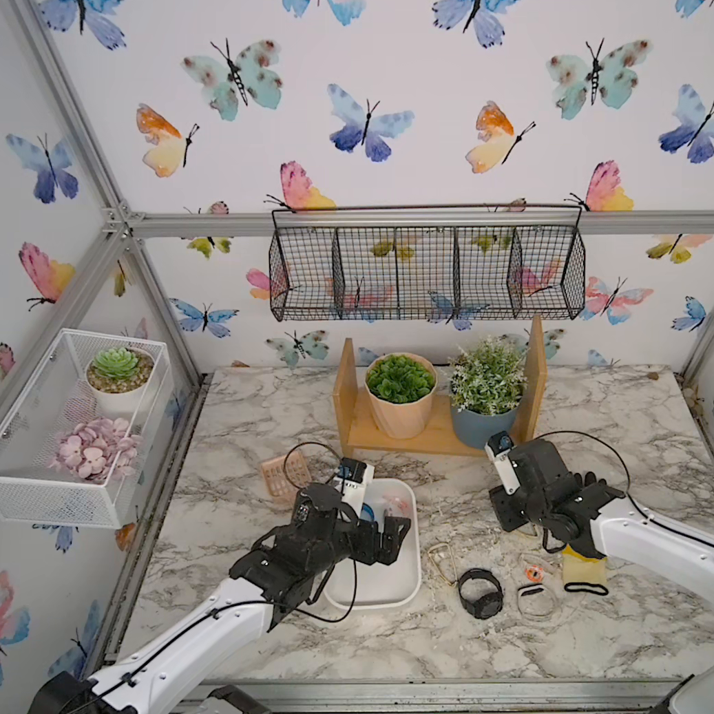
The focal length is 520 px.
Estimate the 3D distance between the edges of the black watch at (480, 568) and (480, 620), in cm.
8.9
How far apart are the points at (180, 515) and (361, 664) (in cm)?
45.7
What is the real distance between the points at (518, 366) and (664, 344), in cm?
50.1
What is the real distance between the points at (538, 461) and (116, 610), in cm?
79.7
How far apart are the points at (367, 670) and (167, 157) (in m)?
0.91
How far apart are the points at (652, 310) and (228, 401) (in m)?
0.97
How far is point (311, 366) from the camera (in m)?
1.25
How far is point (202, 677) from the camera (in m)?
0.50
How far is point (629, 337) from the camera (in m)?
1.17
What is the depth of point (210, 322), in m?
1.15
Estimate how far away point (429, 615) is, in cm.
88.0
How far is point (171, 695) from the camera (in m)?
0.46
